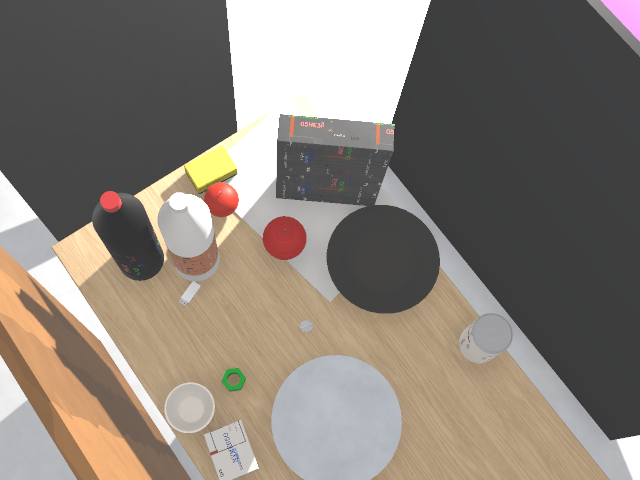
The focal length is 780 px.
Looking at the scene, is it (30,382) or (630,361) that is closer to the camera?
(30,382)

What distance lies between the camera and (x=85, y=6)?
4.825ft

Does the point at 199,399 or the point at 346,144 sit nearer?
the point at 346,144

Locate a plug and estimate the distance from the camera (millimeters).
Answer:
[189, 293], 1481 millimeters

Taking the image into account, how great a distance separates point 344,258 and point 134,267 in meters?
0.400

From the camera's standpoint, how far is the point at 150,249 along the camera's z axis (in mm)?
1377

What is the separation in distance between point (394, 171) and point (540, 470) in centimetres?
121.2

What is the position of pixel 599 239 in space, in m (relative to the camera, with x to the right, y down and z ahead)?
(0.603, -0.001, 1.674)

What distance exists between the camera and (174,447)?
7.040 ft

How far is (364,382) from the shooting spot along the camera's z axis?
1.444 meters

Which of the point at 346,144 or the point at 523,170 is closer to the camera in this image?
the point at 346,144

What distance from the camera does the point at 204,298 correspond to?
1487mm

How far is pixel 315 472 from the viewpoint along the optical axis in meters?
1.384

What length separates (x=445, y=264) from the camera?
2364mm

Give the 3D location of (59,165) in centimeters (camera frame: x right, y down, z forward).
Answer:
(-63.2, -18.1, 188.3)

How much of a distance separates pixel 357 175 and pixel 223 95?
0.815 m

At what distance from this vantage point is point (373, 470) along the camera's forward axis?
138.7 centimetres

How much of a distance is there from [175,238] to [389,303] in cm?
44.7
